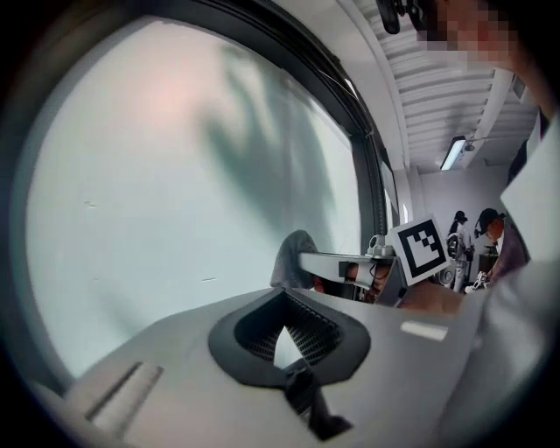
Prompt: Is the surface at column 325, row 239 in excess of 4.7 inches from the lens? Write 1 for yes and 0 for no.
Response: 1

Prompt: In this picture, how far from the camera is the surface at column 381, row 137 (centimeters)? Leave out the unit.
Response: 144.2

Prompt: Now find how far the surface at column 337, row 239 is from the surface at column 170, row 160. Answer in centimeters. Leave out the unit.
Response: 36.9

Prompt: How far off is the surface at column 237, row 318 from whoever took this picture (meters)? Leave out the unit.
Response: 0.060

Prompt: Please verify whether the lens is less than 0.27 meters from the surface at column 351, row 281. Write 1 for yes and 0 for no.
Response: 1

